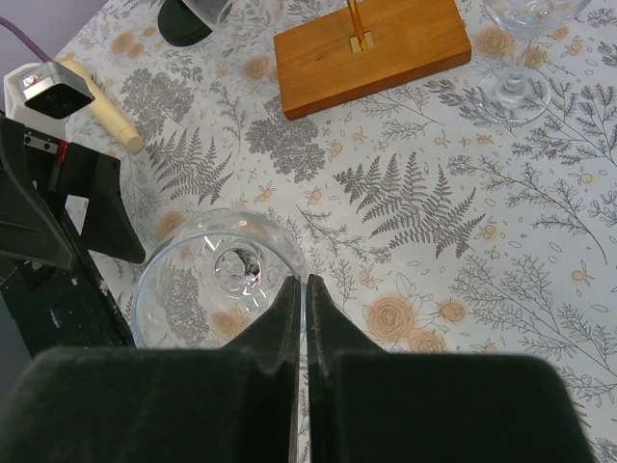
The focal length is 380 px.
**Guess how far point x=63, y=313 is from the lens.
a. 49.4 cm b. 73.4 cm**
a

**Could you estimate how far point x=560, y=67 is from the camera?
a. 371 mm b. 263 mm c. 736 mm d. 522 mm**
a

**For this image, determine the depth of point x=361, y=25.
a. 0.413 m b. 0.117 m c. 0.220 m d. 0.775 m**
a

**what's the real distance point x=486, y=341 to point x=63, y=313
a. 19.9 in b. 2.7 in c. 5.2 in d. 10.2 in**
a

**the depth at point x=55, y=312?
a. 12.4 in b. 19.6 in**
b

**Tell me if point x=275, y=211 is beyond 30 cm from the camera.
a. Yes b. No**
a

